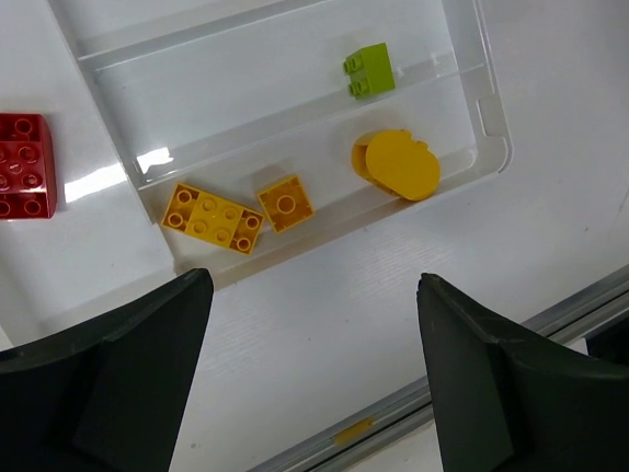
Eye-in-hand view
Operator: From the camera's viewpoint, on which side of the lime green brick @ (368, 69) is the small red plastic brick @ (15, 140) located: right or left?
Robot: Left.
Operator: Keeping the small red plastic brick @ (15, 140) visible while masking the lime green brick @ (368, 69), from which side of the image should a card slide in: left or right?
Robot: Right.
